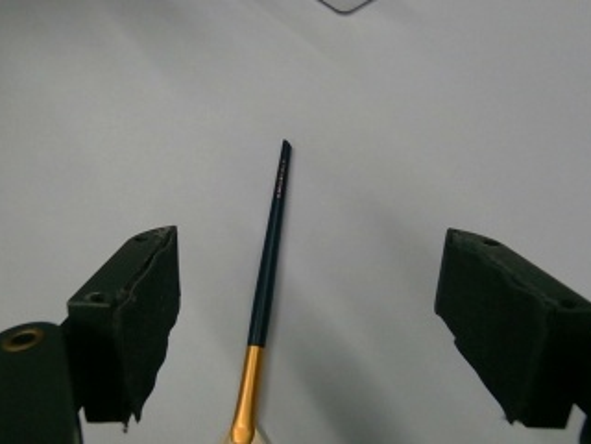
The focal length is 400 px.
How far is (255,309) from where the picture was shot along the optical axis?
170 mm

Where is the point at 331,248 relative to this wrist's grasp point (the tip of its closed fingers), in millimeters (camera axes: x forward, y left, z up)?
(74, -15, -6)

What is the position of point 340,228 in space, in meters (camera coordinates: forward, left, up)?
(0.192, -0.021, -0.003)

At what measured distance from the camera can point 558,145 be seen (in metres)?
0.21

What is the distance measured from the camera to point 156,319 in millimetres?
84

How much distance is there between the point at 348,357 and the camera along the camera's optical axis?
164mm

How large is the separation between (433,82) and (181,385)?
0.21m

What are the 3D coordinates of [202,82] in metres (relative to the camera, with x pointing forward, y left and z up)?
(0.242, 0.057, 0.086)

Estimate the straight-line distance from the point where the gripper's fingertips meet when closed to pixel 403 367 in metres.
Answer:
0.08

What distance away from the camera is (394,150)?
0.700ft

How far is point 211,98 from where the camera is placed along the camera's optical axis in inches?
9.27

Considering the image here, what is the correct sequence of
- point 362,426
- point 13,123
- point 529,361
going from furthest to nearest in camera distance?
1. point 13,123
2. point 362,426
3. point 529,361

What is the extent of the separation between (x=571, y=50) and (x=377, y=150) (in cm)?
14.0

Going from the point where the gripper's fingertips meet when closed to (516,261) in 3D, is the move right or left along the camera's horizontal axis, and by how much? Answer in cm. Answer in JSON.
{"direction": "right", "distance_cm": 4.4}

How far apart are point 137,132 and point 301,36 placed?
122 millimetres

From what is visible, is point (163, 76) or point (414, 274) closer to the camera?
point (414, 274)

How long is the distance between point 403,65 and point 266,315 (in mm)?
170

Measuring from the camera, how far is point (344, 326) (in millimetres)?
170

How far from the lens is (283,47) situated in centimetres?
25.5

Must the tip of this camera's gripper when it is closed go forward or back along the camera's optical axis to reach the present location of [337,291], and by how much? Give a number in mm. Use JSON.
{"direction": "forward", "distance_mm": 65}

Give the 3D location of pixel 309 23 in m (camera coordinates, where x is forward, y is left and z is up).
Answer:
(0.265, -0.009, 0.131)

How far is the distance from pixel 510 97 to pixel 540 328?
0.20 metres

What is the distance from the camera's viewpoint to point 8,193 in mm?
207

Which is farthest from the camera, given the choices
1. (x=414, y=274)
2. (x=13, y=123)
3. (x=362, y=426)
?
(x=13, y=123)

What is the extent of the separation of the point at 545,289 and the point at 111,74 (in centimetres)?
26.0

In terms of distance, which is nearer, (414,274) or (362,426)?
(362,426)

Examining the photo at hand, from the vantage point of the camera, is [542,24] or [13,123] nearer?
[13,123]
